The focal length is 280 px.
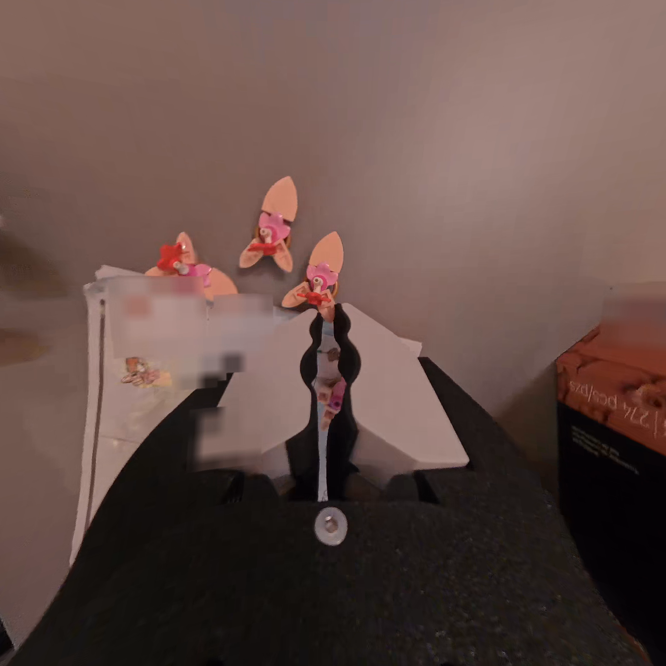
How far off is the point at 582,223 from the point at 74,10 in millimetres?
266

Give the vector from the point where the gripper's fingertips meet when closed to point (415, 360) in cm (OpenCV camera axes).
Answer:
(2.9, 2.0, -5.0)

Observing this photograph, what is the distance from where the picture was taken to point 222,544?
0.153 ft

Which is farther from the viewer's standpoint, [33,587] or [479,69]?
[33,587]

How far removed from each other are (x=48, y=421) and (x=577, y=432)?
29.9 cm

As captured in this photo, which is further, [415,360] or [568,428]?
[568,428]

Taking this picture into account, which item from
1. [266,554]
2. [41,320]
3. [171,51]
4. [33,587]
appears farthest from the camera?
[33,587]

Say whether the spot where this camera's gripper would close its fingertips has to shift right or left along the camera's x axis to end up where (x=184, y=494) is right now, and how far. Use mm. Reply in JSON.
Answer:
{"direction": "left", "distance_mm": 29}

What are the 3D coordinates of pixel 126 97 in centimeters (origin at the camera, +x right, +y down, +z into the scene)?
(-10.0, -11.4, 13.5)

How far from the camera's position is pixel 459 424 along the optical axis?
2.84 inches

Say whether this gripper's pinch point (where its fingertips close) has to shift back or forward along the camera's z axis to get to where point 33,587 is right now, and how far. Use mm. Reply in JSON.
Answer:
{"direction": "forward", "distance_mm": 40}

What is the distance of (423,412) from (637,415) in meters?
0.114

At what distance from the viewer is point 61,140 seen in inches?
5.43

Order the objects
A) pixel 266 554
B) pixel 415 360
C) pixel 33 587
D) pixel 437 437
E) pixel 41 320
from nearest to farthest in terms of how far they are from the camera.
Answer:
pixel 266 554, pixel 437 437, pixel 415 360, pixel 41 320, pixel 33 587

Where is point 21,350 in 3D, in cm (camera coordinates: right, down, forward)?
(-17.4, 1.0, 15.6)

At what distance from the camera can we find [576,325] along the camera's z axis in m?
0.156

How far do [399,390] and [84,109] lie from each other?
0.641 feet

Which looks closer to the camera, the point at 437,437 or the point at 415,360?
the point at 437,437

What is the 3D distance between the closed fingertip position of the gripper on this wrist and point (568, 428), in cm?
15.0

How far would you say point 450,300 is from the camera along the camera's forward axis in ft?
0.504

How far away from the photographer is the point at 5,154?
139 millimetres

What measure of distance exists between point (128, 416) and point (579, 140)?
283 mm

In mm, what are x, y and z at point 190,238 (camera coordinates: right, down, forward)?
(-75, -50, 147)

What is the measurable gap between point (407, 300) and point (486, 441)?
9.6cm

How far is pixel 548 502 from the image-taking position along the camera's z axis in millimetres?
57

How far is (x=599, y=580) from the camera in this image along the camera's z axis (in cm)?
15.2

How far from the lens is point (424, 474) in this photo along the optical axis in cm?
6.2
